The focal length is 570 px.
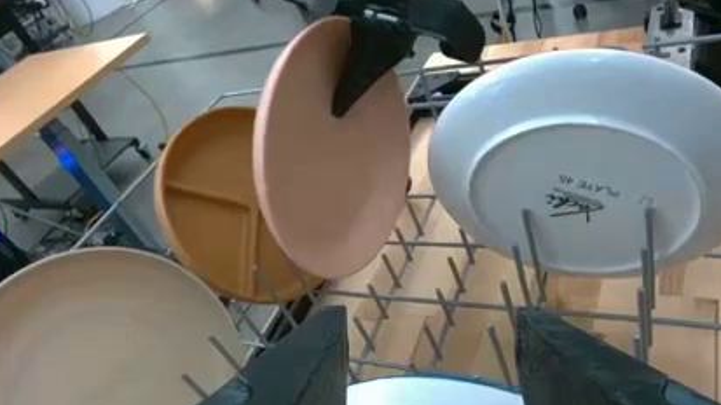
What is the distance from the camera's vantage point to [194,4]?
4.912 metres

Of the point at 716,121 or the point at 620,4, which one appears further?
the point at 620,4

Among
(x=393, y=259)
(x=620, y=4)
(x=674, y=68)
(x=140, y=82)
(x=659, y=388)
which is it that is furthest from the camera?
(x=140, y=82)

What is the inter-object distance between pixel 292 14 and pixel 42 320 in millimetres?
3768

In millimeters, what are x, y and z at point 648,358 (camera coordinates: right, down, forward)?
(209, 113, 394)

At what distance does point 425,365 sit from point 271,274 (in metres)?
0.154

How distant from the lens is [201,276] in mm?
448

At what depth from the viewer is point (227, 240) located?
48.5cm

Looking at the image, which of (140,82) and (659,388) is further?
(140,82)

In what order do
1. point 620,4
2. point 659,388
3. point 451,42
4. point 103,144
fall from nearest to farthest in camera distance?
point 659,388, point 451,42, point 620,4, point 103,144

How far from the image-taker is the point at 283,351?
0.083m

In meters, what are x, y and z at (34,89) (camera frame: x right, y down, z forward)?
(-1.061, -0.364, 1.889)

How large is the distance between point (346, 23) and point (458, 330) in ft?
0.870

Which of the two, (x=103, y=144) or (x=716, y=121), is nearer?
(x=716, y=121)

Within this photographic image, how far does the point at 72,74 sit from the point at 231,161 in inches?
63.90

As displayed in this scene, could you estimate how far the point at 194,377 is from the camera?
16.09 inches

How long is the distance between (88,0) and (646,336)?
18.138ft

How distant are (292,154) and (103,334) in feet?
0.600

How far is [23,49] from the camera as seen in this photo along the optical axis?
2.680m

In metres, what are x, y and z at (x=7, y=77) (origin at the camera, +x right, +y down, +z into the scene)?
(-1.313, -0.463, 2.168)

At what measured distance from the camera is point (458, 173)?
0.369 m

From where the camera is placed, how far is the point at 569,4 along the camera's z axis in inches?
106.06

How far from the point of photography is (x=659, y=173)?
30.9cm
